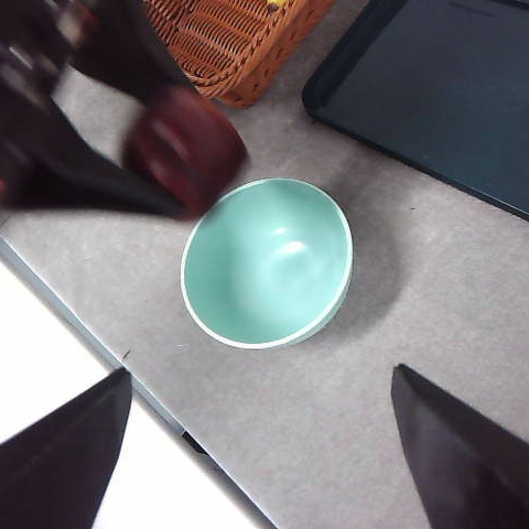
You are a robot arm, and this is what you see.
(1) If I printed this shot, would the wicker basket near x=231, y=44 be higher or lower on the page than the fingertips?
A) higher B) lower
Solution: A) higher
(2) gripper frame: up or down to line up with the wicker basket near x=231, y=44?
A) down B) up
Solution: B) up
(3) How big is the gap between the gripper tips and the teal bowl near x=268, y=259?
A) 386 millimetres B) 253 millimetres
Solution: B) 253 millimetres
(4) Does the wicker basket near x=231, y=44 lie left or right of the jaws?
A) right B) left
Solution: B) left
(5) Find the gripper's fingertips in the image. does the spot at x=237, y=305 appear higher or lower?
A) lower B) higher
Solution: B) higher
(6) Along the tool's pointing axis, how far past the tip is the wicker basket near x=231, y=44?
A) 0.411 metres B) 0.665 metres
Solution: A) 0.411 metres
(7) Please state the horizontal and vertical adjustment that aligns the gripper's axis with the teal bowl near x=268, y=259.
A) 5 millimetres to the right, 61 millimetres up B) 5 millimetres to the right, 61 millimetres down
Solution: B) 5 millimetres to the right, 61 millimetres down
